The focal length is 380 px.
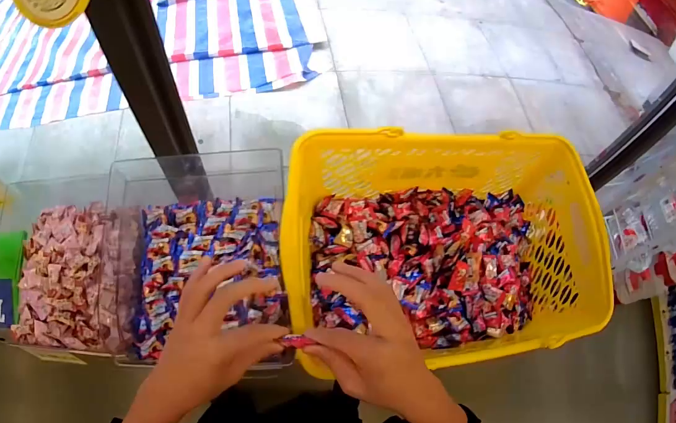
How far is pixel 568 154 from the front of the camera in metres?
0.54

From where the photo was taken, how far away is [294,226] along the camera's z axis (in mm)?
441

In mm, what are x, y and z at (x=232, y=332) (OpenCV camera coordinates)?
(-87, 105, 304)

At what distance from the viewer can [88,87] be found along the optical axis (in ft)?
6.21

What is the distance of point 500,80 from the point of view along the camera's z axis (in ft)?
8.13

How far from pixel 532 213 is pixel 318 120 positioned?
1.46 meters

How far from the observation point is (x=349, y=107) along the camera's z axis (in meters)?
2.06

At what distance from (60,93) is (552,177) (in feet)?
8.45

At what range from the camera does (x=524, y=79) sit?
2620mm

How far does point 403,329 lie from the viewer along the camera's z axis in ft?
1.04

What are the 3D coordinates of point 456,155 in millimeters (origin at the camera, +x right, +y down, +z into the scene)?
(186, -83, 566)

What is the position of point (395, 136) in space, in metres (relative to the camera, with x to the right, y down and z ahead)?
(0.079, -0.099, 0.503)

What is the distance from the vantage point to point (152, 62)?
0.43 meters

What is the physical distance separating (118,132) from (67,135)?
0.32 m

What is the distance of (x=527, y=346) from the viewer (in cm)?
43.3

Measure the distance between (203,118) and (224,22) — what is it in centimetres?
87.1

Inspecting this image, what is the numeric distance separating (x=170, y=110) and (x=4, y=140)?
201.1cm
